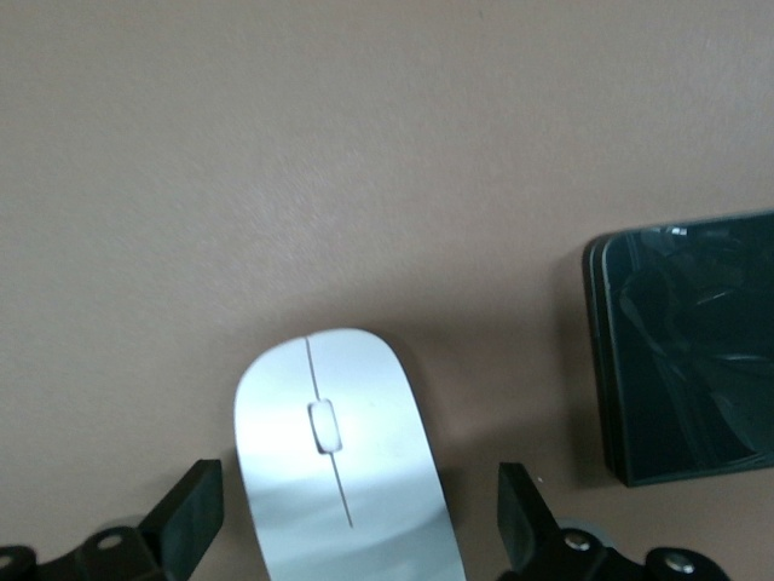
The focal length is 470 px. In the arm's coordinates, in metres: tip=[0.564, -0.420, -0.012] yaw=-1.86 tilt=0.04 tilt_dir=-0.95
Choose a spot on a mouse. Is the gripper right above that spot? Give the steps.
Mouse: at (344, 466)
Going straight down, the gripper lands at: (361, 473)
Gap right in the picture ≈ -0.003 m
Gap up in the picture ≈ 0.015 m
Picture right, in the arm's axes = (cos(yaw), sin(yaw)) = (cos(-1.86), sin(-1.86)) = (-0.285, -0.958)
Picture up, in the arm's axes = (-sin(yaw), cos(yaw)) = (0.958, -0.285)
Move = gap right * picture right + gap up * picture up = -0.003 * (-0.285, -0.958) + 0.015 * (0.958, -0.285) = (0.015, -0.001) m
Target = tip + move = (0.564, -0.420) + (0.015, -0.001) = (0.579, -0.421) m
Distance to move = sqrt(0.015^2 + (-0.001)^2) = 0.015 m
Lined up (within 0.02 m)? 0.015 < 0.02, so yes
